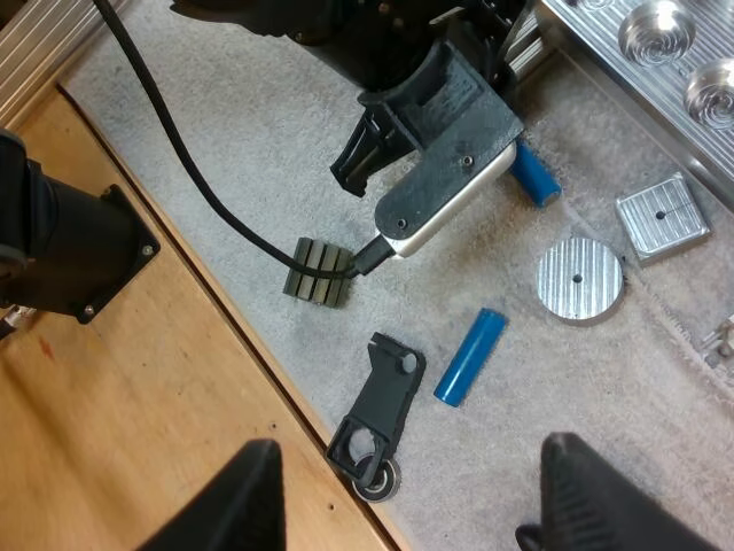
Q: Tell me the coordinates of the blue cylinder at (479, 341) in the camera's frame of reference, where the axes are x right, y forward, z up, in inches.
A: 2.6, 17.3, -1.4
Q: Relative to the camera, what is the 3D location of the round grey metal disc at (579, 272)? Give three values in inches along the axes x right, y forward, z up.
A: 4.7, 16.3, 0.3
